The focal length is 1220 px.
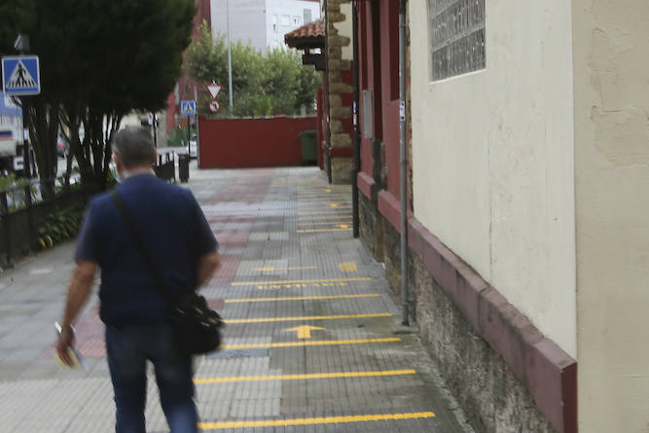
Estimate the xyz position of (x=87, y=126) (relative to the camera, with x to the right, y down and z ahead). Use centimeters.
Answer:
(-415, -158, 2198)

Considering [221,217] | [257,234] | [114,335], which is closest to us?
[114,335]

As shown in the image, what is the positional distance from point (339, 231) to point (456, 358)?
1197 centimetres

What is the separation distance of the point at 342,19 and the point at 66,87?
1387cm

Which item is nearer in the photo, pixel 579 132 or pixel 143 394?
pixel 579 132

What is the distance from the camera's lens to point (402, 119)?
34.5 feet

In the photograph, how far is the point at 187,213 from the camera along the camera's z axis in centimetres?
541

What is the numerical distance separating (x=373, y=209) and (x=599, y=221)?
1106 cm

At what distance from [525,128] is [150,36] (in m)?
16.4

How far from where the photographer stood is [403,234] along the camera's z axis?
10.2 metres

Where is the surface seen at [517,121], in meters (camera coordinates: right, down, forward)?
(0.86, -0.43, 5.45)

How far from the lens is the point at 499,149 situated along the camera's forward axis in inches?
235

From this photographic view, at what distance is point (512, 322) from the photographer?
5354mm

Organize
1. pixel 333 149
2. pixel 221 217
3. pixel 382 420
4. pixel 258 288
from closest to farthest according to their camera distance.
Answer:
1. pixel 382 420
2. pixel 258 288
3. pixel 221 217
4. pixel 333 149

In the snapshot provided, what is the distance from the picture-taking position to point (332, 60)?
106 feet

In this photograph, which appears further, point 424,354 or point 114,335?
point 424,354

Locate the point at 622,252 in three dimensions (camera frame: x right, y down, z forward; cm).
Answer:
(106, 13, 428)

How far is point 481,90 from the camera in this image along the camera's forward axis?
651 centimetres

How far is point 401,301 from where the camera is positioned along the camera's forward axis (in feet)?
35.3

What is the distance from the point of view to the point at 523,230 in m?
5.34

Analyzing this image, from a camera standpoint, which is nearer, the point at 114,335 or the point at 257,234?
the point at 114,335

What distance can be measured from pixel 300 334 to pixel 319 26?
27.3m

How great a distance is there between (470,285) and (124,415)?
2.10 m
